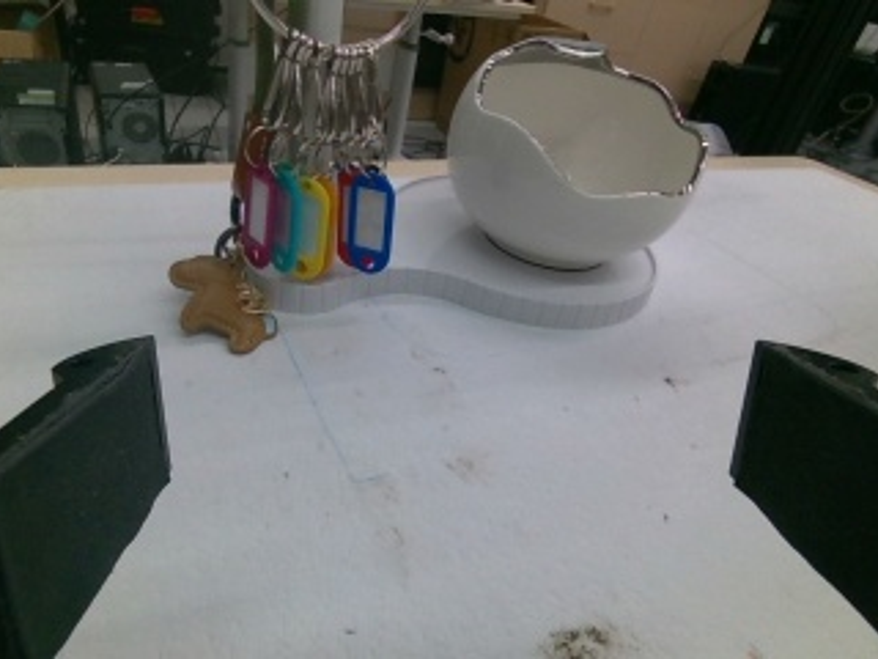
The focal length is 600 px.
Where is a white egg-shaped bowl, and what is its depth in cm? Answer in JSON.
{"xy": [572, 144], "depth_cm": 37.4}
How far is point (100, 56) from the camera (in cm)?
234.1
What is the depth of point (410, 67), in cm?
194.3
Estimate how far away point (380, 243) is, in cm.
27.1
